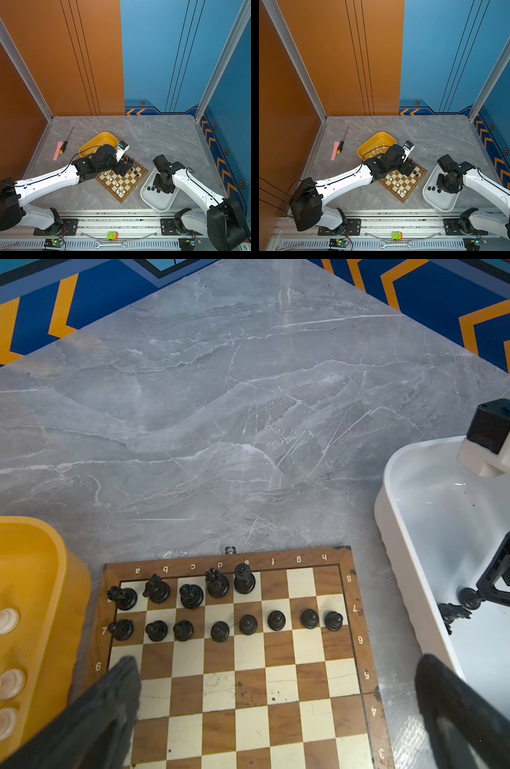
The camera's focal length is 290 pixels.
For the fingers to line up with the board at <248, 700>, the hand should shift 1 inch left.
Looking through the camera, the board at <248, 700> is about 9 inches away.
